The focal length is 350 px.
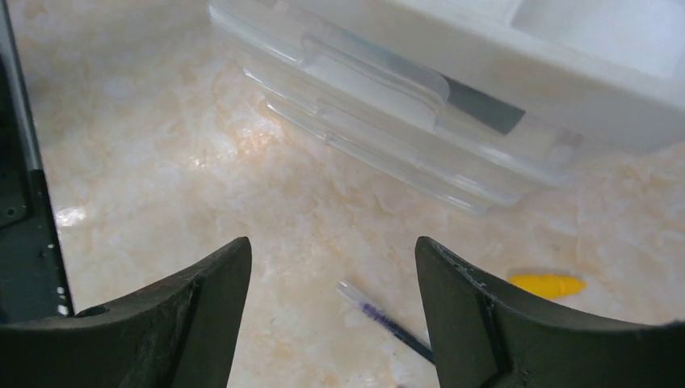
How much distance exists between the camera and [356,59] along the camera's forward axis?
0.604 ft

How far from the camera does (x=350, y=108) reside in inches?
8.93

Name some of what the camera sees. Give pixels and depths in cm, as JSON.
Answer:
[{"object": "pen", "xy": [388, 319], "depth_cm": 30.5}]

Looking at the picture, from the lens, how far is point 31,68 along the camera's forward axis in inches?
14.76

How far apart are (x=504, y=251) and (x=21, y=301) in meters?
0.45

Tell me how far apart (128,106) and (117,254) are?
5.97 inches

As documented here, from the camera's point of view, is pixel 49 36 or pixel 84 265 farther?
pixel 49 36

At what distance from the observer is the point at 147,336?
6.7 cm

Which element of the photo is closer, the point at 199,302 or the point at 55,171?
the point at 199,302

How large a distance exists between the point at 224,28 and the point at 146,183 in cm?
20.4

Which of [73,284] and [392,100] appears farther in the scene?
[73,284]

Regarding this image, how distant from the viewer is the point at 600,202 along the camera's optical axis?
0.31 m

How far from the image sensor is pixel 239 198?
1.101 feet

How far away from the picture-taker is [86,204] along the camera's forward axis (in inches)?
13.58

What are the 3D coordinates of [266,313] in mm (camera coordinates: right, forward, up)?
(-69, 316, -106)

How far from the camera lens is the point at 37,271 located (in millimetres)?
334

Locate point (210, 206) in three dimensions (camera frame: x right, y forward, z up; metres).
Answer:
(-0.128, 0.336, -0.010)

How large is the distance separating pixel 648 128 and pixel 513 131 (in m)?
0.08
